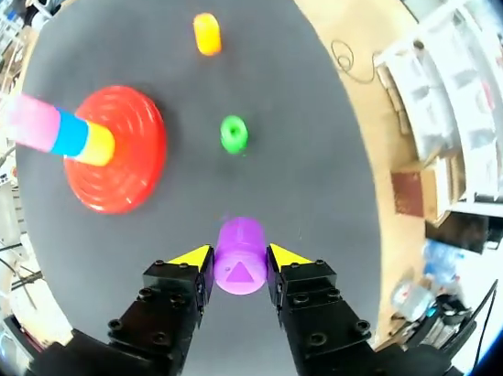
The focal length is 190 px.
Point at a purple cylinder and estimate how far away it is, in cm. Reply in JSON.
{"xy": [240, 252], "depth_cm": 10.0}
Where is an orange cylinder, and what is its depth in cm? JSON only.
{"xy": [207, 32], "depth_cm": 18.8}
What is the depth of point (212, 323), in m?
0.236
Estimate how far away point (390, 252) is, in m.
1.117
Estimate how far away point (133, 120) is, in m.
0.200
